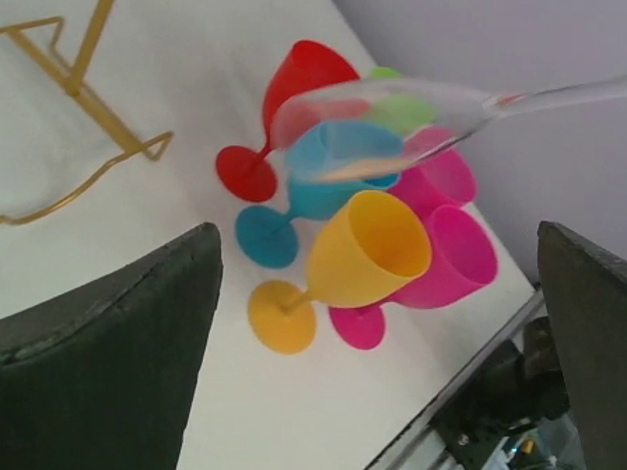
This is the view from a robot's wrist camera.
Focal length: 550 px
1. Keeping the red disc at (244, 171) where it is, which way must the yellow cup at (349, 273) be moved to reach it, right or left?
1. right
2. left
2
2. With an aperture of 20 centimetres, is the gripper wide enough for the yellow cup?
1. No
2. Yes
2
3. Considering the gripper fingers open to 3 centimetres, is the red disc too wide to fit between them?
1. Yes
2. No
1
